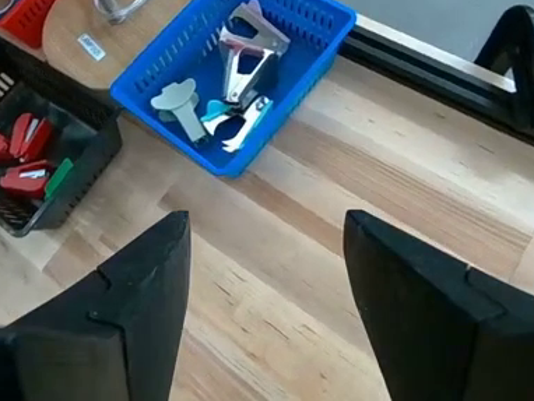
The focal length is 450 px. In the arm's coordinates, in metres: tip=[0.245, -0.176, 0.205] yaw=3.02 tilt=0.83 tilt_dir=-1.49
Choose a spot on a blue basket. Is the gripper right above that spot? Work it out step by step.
Blue basket: pixel (181, 57)
Spot straight below the gripper: (315, 314)
Offset right in the image ≈ -0.090 m
Offset up in the image ≈ 0.193 m
Image right, in the arm's axes = (cos(yaw), sin(yaw)) = (cos(3.02), sin(3.02)) = (-0.993, 0.121)
Image up, in the arm's axes = (-sin(yaw), cos(yaw)) = (-0.121, -0.993)
Move = offset right × image right + offset up × image up = -0.090 × (-0.993, 0.121) + 0.193 × (-0.121, -0.993) = (0.066, -0.203) m
New position = tip + move = (0.245, -0.176) + (0.066, -0.203) = (0.311, -0.379) m
Distance to move = √(0.066² + (-0.203)²) = 0.213 m
Lined up (within 0.02 m)? 0.213 ≥ 0.02, so no
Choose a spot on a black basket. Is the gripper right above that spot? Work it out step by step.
Black basket: pixel (0, 84)
Spot straight below the gripper: (315, 314)
Offset right in the image ≈ -0.256 m
Offset up in the image ≈ 0.190 m
Image right, in the arm's axes = (cos(yaw), sin(yaw)) = (cos(3.02), sin(3.02)) = (-0.993, 0.121)
Image up, in the arm's axes = (-sin(yaw), cos(yaw)) = (-0.121, -0.993)
Move = offset right × image right + offset up × image up = -0.256 × (-0.993, 0.121) + 0.190 × (-0.121, -0.993) = (0.231, -0.220) m
New position = tip + move = (0.245, -0.176) + (0.231, -0.220) = (0.476, -0.396) m
Distance to move = √(0.231² + (-0.220)²) = 0.319 m
Lined up (within 0.02 m)? 0.319 ≥ 0.02, so no
